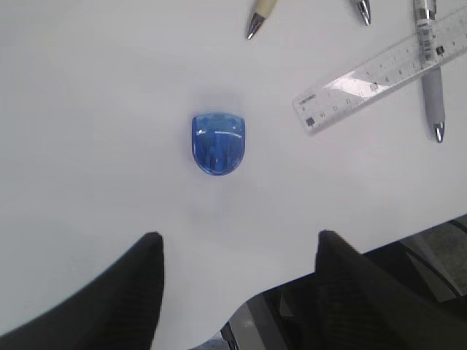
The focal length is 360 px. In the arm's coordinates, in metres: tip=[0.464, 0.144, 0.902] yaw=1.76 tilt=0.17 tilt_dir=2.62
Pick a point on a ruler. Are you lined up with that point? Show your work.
Ruler: pixel (326, 103)
Going straight down, the gripper lands at: (218, 166)
Gap right in the image: about 0.080 m
Gap up in the image: about 0.040 m
Image right, in the arm's axes = (cos(yaw), sin(yaw)) = (cos(1.76), sin(1.76)) = (-0.188, 0.982)
Image up, in the arm's axes = (-sin(yaw), cos(yaw)) = (-0.982, -0.188)
Move = gap right * image right + gap up * image up = 0.080 * (-0.188, 0.982) + 0.040 * (-0.982, -0.188) = (-0.054, 0.071) m
Target = tip + move = (0.464, 0.144) + (-0.054, 0.071) = (0.410, 0.215) m
Length of the move = sqrt((-0.054)^2 + 0.071^2) = 0.089 m
Lined up (within 0.02 m)? 0.089 >= 0.02, so no
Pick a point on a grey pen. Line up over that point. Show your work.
Grey pen: pixel (425, 18)
Going straight down, the gripper lands at: (218, 166)
Gap right in the image: about 0.144 m
Gap up in the image: about 0.097 m
Image right, in the arm's axes = (cos(yaw), sin(yaw)) = (cos(1.76), sin(1.76)) = (-0.188, 0.982)
Image up, in the arm's axes = (-sin(yaw), cos(yaw)) = (-0.982, -0.188)
Move = gap right * image right + gap up * image up = 0.144 * (-0.188, 0.982) + 0.097 * (-0.982, -0.188) = (-0.122, 0.123) m
Target = tip + move = (0.464, 0.144) + (-0.122, 0.123) = (0.342, 0.267) m
Length of the move = sqrt((-0.122)^2 + 0.123^2) = 0.173 m
Already lined up (within 0.02 m)? 0.173 >= 0.02, so no
